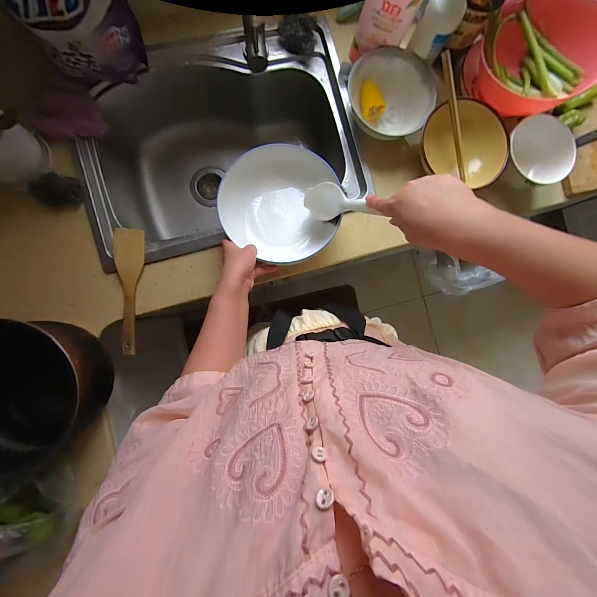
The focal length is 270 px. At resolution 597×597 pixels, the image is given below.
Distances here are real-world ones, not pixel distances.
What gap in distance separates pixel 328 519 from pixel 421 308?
1336 millimetres

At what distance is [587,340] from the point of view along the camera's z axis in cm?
23.7

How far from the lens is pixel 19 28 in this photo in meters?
0.44

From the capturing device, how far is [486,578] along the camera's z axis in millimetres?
127

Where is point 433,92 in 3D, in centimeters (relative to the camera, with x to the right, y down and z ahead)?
(26.0, -39.8, 52.6)

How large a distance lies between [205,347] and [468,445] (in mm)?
307

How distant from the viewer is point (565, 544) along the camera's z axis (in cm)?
12.8

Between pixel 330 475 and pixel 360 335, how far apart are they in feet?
0.79

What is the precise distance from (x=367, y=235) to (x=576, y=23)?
488mm

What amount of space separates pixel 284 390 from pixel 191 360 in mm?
173

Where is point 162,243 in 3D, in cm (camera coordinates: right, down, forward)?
(-27.9, -11.2, 55.7)

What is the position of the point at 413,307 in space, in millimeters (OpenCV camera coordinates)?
(574, 43, 1355)

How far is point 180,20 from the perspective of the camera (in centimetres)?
52.4

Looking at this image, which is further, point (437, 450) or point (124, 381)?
point (124, 381)

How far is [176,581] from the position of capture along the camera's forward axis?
15.3cm

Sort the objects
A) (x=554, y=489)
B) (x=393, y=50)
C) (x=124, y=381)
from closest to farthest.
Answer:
(x=554, y=489), (x=393, y=50), (x=124, y=381)

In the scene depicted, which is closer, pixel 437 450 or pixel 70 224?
pixel 437 450

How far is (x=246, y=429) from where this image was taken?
8.64 inches

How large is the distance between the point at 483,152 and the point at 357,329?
437 mm

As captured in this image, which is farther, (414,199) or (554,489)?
(414,199)

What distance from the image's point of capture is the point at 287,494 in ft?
0.56

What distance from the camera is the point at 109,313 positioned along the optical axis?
1.736 ft

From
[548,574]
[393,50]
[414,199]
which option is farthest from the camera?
[393,50]
